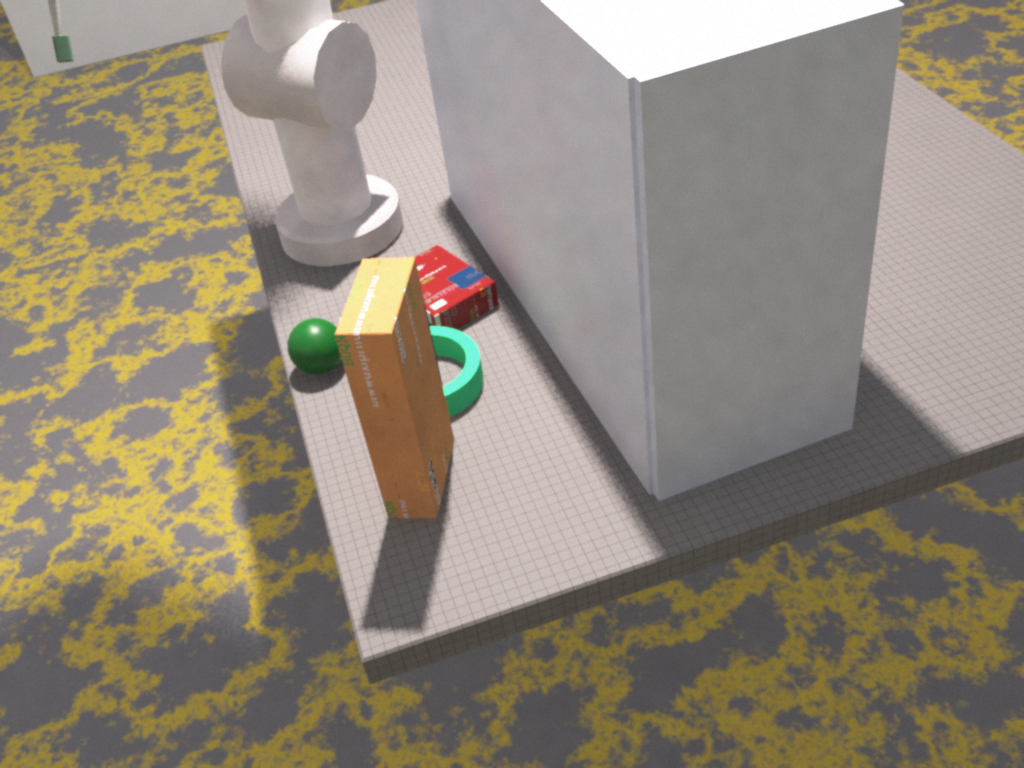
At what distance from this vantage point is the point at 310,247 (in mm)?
1073

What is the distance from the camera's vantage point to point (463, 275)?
100.3cm

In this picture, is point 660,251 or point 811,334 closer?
point 660,251

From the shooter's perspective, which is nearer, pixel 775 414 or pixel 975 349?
pixel 775 414

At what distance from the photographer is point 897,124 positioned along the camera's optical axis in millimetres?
1164

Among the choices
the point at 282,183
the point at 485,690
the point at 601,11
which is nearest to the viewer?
the point at 601,11

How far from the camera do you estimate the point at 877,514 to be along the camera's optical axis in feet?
5.424

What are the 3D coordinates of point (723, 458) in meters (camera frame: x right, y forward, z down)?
(0.156, 0.804, 0.055)

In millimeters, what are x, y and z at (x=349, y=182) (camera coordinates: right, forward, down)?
(-159, 1063, -197)

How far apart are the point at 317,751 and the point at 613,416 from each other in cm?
85.6

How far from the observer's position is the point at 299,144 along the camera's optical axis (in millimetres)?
1026

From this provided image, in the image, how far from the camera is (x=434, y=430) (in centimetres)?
81.5

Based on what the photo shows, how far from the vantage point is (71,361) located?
218.7 cm

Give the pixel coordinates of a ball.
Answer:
[314, 346]

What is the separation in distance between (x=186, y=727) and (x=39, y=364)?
0.986m

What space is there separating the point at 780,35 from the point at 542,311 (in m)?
0.380

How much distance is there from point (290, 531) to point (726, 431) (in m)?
1.130

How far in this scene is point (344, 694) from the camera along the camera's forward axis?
152.7cm
